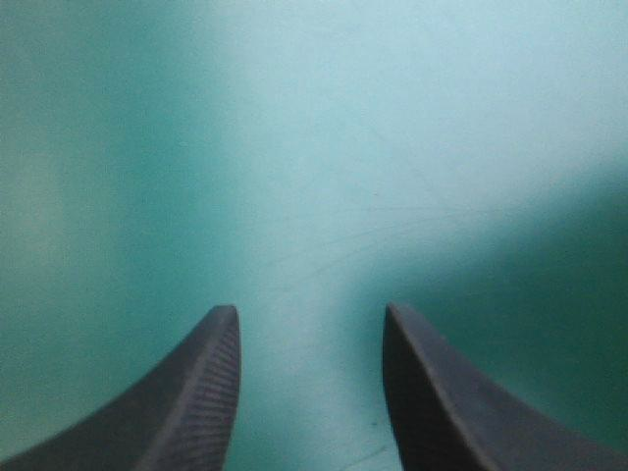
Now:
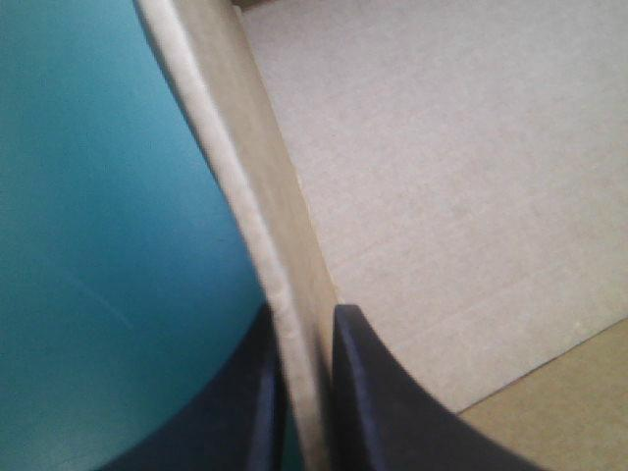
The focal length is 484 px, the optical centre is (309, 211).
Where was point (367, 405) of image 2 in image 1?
on the gripper
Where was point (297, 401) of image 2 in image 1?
moved
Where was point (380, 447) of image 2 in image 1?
on the gripper
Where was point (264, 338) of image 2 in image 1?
on the gripper
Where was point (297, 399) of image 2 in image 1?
moved
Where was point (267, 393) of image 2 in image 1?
on the gripper
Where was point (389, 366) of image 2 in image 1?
on the gripper
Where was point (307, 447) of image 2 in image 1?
moved
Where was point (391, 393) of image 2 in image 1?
on the gripper
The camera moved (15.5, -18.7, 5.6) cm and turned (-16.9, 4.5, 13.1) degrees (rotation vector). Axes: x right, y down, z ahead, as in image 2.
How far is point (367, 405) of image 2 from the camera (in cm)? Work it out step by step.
In image 1: it moves with the camera, so can't triangulate
Depth by eye ≈ 7.5 cm
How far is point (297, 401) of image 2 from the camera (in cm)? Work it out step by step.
In image 1: it moved, so can't triangulate
Depth by eye ≈ 9.2 cm
